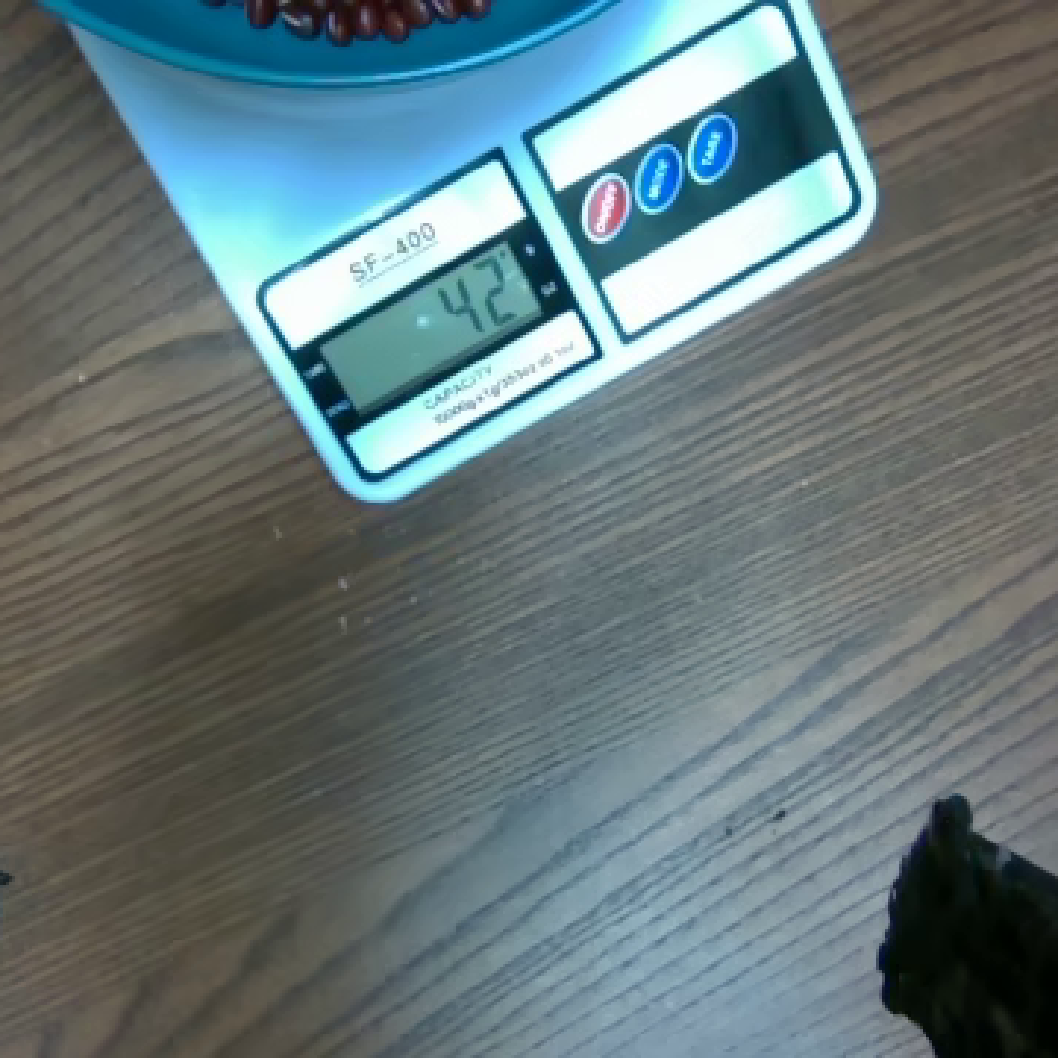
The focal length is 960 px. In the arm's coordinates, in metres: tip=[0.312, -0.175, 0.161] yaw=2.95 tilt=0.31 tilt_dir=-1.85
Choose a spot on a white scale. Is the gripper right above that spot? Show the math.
White scale: at (477, 233)
Where the gripper would land: (437, 564)
Error right in the picture ≈ 0.008 m
Error up in the picture ≈ 0.085 m
Picture right, in the arm's axes = (cos(yaw), sin(yaw)) = (cos(2.95), sin(2.95)) = (-0.982, 0.190)
Picture up, in the arm's axes = (-sin(yaw), cos(yaw)) = (-0.190, -0.982)
Move = error right * picture right + error up * picture up = 0.008 * (-0.982, 0.190) + 0.085 * (-0.190, -0.982) = (-0.024, -0.082) m
Goal = tip + move = (0.312, -0.175) + (-0.024, -0.082) = (0.288, -0.257) m
Length of the move = sqrt((-0.024)^2 + (-0.082)^2) = 0.085 m
Lined up (within 0.02 m)? 0.085 >= 0.02, so no
